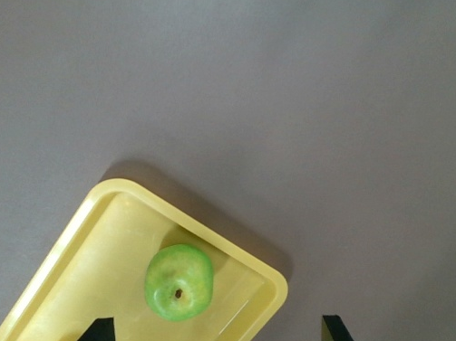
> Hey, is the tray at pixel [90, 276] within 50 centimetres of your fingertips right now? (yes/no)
Yes.
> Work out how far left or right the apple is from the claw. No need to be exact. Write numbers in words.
Left by five centimetres.
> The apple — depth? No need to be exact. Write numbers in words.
Thirty-six centimetres.
